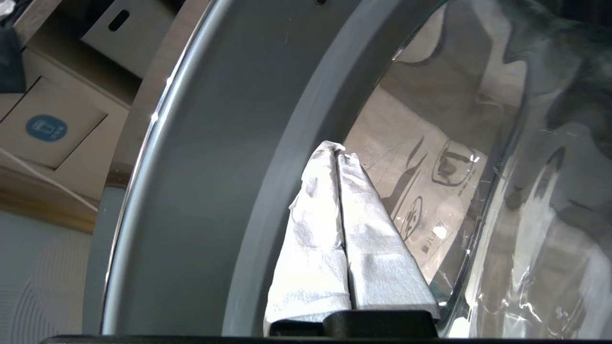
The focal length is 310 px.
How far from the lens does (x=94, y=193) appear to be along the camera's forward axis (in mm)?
1653
